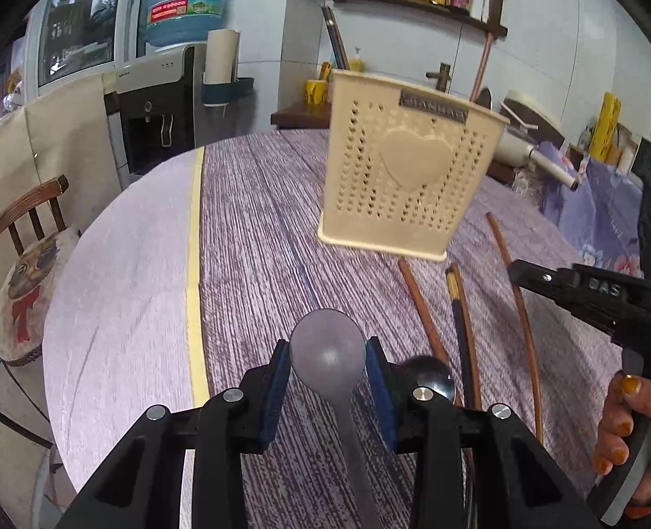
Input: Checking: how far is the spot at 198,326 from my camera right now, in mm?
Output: 166 mm
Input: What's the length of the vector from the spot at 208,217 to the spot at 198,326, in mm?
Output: 141 mm
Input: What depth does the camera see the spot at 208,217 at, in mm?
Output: 264 mm
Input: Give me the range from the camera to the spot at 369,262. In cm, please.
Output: 23.6 cm
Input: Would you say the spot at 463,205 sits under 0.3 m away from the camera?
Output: yes
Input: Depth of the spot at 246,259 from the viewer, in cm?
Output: 22.1 cm
